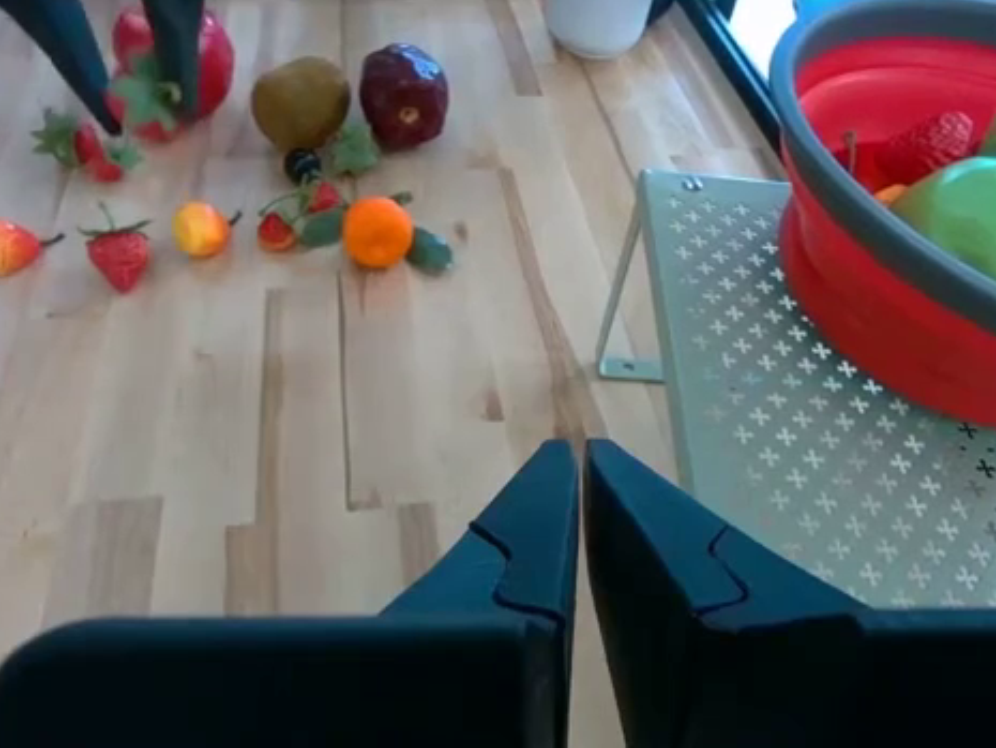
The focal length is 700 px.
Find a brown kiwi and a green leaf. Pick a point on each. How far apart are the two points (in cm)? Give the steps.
Brown kiwi: at (300, 95), depth ≈ 47.7 cm
Green leaf: at (429, 256), depth ≈ 44.9 cm
Offset in the image plane ≈ 14.7 cm
Depth offset = 47.7 - 44.9 = 2.8 cm
Total distance = sqrt(offset in the image plane^2 + depth offset^2) = sqrt(14.7^2 + 2.8^2) = 15.0 cm
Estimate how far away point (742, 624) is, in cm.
5.5
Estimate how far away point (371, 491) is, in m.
0.354
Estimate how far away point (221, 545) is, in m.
0.328
